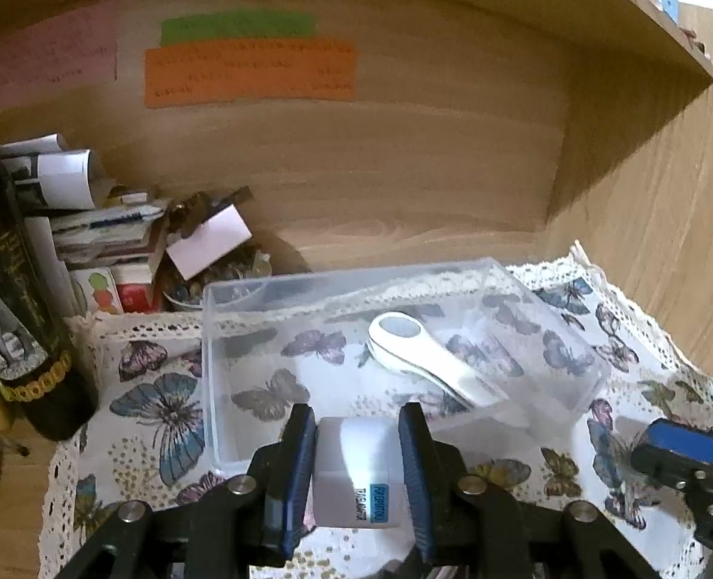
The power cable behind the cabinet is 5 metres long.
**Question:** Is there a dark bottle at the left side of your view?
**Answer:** Yes, there is.

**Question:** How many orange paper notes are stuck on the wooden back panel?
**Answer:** There is one orange note on the back panel.

**Question:** I need the depth offset of the spot at (x=522, y=475) relative to the small white box seen at (x=358, y=484), please.
**Answer:** Roughly 120 mm.

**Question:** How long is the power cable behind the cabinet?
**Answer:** The power cable behind the cabinet is 5 metres long.

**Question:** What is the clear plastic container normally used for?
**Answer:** Storing or holding things.

